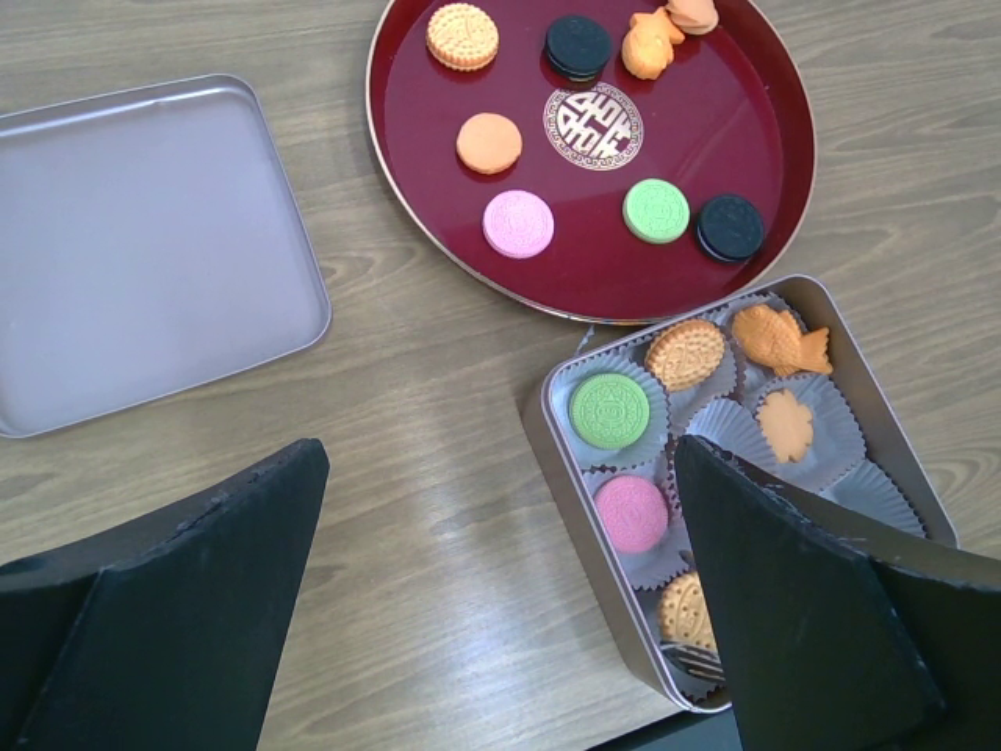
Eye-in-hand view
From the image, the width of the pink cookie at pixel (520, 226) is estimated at four centimetres.
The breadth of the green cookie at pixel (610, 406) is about four centimetres.
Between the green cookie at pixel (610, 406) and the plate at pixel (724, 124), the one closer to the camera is the green cookie.
